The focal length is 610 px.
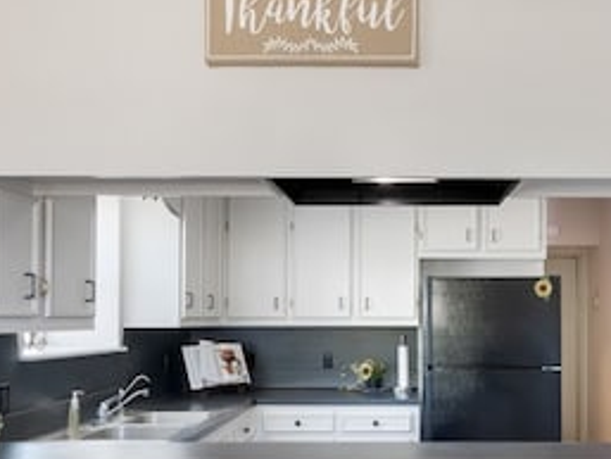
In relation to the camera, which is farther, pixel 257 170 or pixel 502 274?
pixel 502 274

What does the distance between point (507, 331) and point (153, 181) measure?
2.09 metres

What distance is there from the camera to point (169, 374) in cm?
374

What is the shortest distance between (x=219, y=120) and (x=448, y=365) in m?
2.01

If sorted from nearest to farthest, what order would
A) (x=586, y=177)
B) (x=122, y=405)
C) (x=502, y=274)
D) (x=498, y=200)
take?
(x=586, y=177)
(x=498, y=200)
(x=122, y=405)
(x=502, y=274)

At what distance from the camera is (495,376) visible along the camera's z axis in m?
3.13

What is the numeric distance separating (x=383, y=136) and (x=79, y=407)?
6.26 feet

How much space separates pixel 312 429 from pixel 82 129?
2.11 metres

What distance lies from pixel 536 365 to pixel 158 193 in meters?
2.18

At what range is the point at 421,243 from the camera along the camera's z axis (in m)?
3.65

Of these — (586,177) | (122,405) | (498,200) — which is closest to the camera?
(586,177)

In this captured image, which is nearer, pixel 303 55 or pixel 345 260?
pixel 303 55

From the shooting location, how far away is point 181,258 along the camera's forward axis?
326 centimetres

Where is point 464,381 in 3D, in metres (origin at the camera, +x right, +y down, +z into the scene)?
(0.88, 0.83, 3.16)

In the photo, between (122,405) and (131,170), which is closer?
(131,170)

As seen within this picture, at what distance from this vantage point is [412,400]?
3317mm

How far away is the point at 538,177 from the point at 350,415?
2.07 metres

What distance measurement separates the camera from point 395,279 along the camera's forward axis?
3657 mm

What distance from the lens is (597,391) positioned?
4.79 m

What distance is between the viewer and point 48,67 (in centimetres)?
185

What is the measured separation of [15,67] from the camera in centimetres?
187

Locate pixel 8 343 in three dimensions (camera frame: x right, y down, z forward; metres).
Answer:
(-1.05, 0.44, 2.41)

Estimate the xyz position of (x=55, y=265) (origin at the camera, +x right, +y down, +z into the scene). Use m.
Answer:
(-0.79, 0.14, 2.19)
